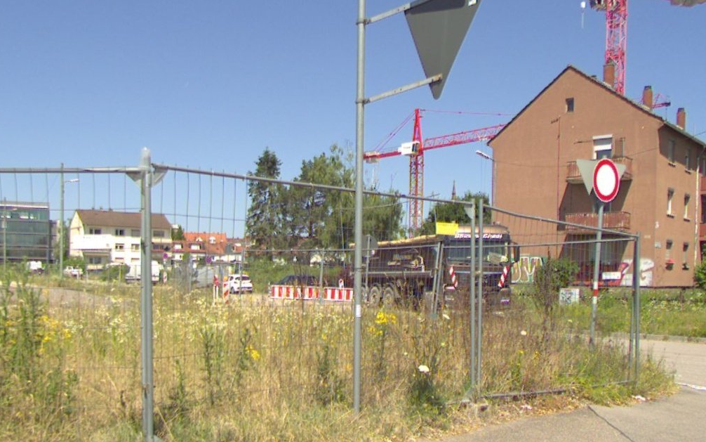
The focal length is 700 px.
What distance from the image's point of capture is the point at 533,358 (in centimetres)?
759

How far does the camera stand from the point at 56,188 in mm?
50815

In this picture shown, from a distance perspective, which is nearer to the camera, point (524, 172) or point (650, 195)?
point (650, 195)

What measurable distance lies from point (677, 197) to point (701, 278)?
262 inches

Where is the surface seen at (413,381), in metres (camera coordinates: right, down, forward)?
(0.53, 1.40, 6.32)

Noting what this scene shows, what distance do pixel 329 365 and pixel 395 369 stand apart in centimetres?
57

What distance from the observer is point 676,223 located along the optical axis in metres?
40.9

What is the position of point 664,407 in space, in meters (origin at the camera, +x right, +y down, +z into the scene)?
(3.37, 1.98, 7.92)

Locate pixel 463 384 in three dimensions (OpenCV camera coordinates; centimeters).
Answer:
(105, 154, 684)

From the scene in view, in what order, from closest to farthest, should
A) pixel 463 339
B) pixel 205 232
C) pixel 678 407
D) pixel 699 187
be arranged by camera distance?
pixel 205 232 → pixel 463 339 → pixel 678 407 → pixel 699 187

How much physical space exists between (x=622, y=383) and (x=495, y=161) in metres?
36.5

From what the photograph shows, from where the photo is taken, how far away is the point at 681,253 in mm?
42054

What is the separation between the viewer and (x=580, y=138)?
41227mm

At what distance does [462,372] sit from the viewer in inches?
270

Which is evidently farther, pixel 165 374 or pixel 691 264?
pixel 691 264

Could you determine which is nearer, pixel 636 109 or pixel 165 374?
pixel 165 374

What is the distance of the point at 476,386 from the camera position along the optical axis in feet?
22.2

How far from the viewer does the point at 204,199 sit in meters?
4.68

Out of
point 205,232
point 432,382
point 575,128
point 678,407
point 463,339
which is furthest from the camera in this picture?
point 575,128

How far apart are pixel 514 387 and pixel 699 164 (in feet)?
140

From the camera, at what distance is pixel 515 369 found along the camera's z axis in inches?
277

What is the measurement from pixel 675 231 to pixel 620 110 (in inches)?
283

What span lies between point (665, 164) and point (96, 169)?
39.7m
